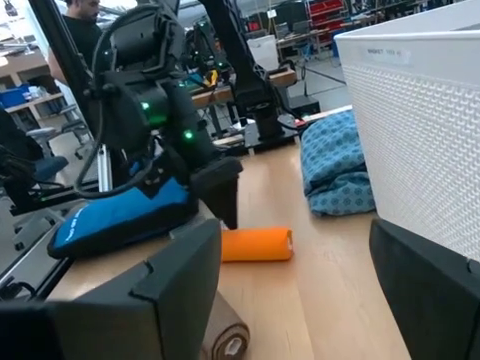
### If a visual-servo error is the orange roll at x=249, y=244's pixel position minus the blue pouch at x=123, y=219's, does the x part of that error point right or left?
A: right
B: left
A

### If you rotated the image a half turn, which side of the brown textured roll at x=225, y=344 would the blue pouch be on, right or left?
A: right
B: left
A

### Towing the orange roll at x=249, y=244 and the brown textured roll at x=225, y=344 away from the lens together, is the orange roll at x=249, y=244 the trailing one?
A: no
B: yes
A

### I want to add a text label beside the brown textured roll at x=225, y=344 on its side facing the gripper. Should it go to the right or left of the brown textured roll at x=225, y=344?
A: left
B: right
B

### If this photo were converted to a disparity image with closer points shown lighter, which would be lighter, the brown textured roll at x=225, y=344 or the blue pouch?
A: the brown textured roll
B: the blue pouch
A

